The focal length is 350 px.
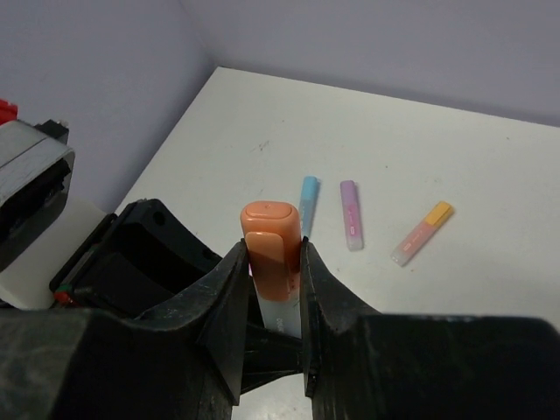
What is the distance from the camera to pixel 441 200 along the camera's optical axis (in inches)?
20.79

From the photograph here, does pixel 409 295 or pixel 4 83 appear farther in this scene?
pixel 4 83

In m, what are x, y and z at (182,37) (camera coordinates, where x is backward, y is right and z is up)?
(-0.771, -0.237, 0.387)

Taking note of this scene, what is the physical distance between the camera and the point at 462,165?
0.542 m

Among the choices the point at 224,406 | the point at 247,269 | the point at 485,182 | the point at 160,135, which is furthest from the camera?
the point at 160,135

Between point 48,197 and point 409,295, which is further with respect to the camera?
point 409,295

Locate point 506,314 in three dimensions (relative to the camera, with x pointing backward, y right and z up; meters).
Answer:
(-0.435, 0.281, -0.136)

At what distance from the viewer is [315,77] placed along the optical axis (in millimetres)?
721

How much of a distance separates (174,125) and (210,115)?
0.373ft

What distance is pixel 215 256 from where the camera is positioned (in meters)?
0.191

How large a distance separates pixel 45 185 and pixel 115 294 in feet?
0.168

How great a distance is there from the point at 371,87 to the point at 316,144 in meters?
0.159

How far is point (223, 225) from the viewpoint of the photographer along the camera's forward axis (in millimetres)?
632

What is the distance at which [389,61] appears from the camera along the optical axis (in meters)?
0.587

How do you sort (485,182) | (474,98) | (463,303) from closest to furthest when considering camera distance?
(463,303) → (485,182) → (474,98)

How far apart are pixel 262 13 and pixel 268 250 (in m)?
0.632

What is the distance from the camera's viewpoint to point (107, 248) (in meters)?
0.158

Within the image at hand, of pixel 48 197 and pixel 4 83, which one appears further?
pixel 4 83

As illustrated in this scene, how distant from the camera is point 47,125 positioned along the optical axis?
135 mm

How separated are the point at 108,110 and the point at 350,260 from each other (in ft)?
1.818

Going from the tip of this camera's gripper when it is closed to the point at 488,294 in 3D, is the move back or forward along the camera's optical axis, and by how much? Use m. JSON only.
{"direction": "forward", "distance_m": 0.305}

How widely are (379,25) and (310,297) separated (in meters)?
0.562

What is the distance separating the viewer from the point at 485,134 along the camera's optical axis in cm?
55.3

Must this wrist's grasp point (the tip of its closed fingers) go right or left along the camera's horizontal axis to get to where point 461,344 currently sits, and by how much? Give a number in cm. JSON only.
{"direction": "right", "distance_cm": 2.1}

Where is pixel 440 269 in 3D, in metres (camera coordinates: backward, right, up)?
(-0.486, 0.218, -0.086)

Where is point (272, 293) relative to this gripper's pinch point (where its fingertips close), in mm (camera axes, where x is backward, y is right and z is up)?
(-3, -1, -19)

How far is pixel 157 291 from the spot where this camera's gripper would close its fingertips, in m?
0.059
